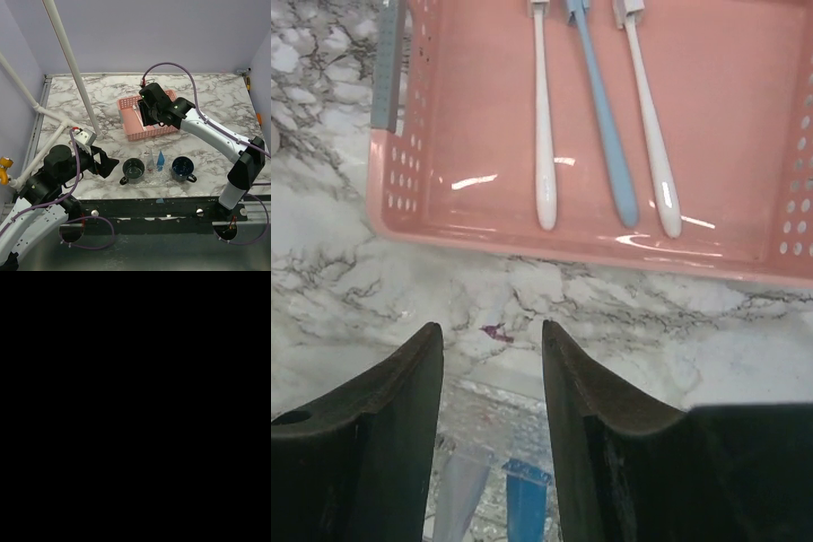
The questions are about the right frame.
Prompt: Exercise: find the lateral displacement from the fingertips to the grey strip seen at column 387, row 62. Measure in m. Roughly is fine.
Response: About 0.06 metres to the left.

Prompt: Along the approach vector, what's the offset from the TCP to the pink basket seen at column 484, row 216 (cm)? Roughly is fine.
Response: Around 17 centimetres to go.

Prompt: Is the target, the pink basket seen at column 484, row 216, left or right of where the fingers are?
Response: Confirmed: left.

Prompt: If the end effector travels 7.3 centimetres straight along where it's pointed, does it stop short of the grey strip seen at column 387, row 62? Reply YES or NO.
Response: YES

